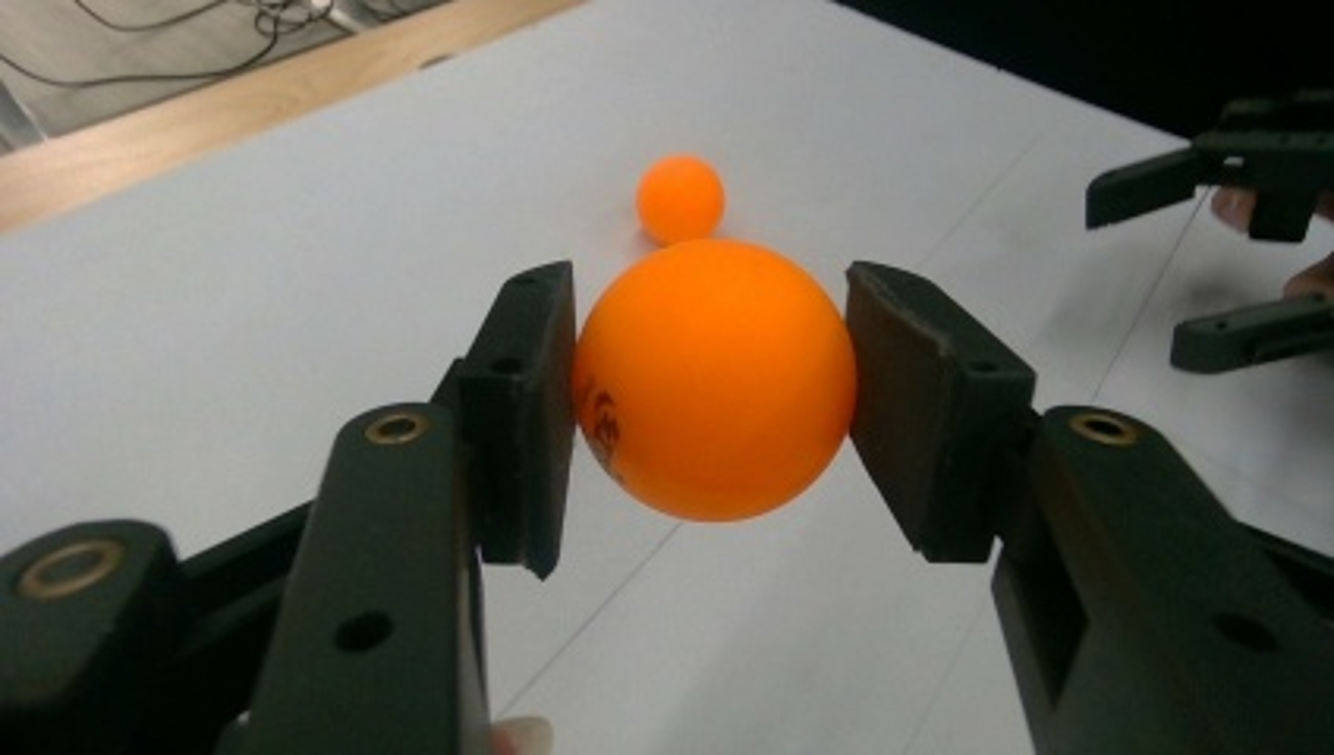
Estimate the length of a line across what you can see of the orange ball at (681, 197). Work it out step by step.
True size ≈ 3.7 cm
Edges: (637, 206), (720, 190)
Size in pixels = √((720 − 637)² + (206 − 190)²) = 85 px
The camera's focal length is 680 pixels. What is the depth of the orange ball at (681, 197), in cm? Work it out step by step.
Distance from the camera = focal length × true size / size in pixels = 680 × 3.7 / 85 = 29.6 cm
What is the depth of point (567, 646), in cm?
20.1
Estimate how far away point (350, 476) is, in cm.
6.9
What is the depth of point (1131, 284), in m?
0.333
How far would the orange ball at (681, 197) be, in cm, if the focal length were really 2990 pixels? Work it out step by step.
Distance from the camera = focal length × true size / size in pixels = 2990 × 3.7 / 85 = 130.2 cm
